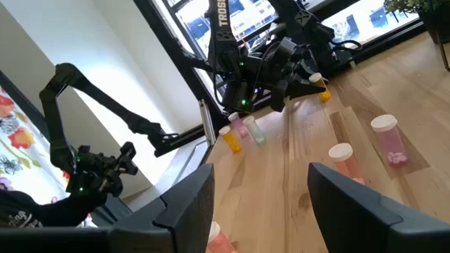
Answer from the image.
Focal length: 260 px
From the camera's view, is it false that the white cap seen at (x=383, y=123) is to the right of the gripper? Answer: no
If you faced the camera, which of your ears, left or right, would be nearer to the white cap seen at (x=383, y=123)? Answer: left
